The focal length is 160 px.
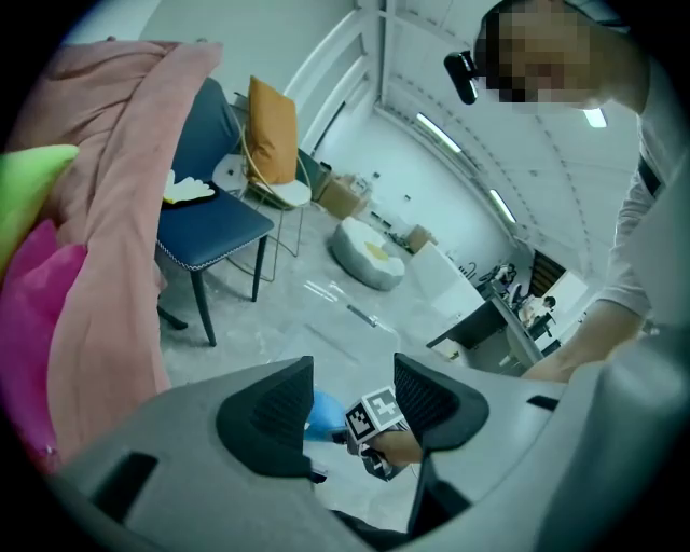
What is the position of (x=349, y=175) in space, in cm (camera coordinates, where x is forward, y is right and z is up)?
(257.1, -2.4, 180.4)

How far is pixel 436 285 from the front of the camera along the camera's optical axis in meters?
2.218

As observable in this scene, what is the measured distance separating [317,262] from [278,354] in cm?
81.3

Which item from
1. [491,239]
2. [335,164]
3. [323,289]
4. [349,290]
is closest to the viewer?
[323,289]

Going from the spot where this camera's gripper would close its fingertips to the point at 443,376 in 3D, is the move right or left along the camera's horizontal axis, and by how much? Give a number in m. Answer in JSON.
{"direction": "right", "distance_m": 0.031}

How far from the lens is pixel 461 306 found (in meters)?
2.081

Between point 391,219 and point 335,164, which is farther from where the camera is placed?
point 391,219

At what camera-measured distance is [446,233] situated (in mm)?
4543

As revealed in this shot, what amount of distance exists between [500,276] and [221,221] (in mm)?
5685

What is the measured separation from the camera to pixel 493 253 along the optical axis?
452.4cm

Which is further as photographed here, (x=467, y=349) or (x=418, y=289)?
(x=418, y=289)

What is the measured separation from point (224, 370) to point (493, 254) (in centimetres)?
681.8

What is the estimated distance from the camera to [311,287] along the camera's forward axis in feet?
3.496

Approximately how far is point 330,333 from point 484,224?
18.923 feet

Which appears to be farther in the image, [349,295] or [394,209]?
[394,209]

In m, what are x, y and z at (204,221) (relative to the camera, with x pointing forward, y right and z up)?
(0.362, -0.424, 0.164)

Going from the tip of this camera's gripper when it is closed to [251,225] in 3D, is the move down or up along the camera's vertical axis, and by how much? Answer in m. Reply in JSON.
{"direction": "up", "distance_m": 0.229}

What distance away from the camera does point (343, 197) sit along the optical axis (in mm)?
2345

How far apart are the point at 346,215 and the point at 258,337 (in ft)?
7.295

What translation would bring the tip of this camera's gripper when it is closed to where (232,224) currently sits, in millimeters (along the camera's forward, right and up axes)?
(319, -377, 220)

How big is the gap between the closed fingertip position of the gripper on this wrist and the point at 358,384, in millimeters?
813

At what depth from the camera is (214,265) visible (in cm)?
72.4

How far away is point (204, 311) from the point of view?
378mm

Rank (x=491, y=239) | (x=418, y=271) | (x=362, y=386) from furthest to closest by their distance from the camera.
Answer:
(x=491, y=239) → (x=418, y=271) → (x=362, y=386)

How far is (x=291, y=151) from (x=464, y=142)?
12.097ft

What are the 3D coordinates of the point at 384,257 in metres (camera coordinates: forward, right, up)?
(1.674, 0.346, 0.221)

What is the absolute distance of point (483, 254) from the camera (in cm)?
461.1
